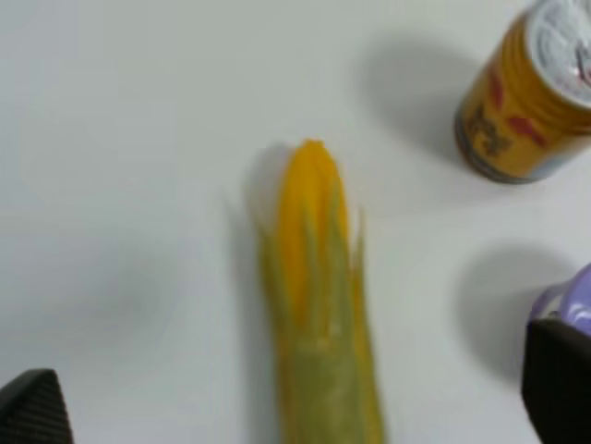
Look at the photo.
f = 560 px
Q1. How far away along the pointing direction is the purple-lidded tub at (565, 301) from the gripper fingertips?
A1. about 8.3 cm

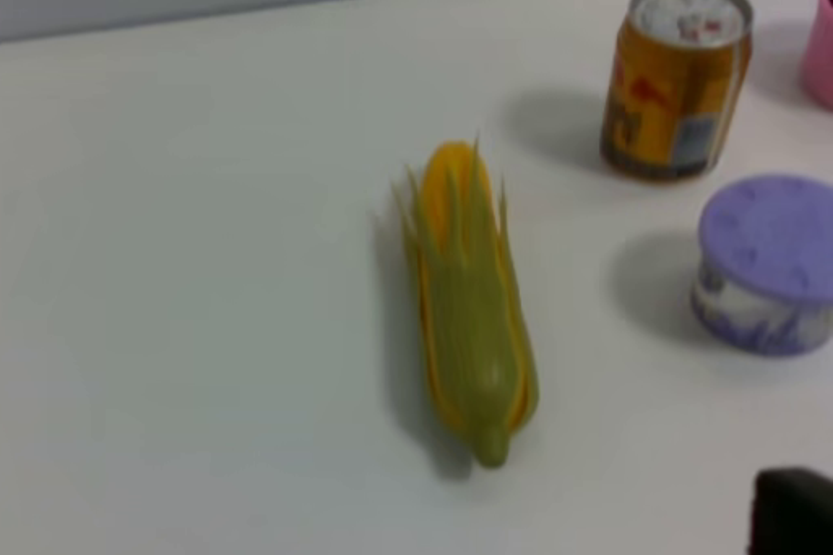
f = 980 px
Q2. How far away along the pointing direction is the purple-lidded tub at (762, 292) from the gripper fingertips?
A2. about 29.8 cm

